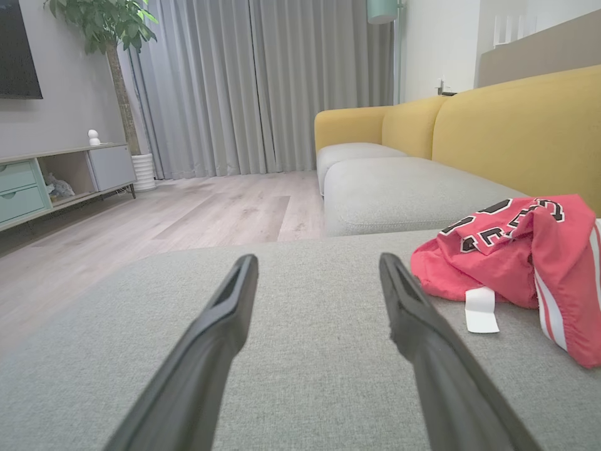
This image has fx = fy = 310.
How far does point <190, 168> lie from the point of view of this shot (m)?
I'd say 3.84 metres.
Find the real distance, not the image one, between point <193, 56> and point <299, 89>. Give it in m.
About 1.22 metres, straight-line.
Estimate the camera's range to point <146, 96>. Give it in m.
3.63 metres or so.
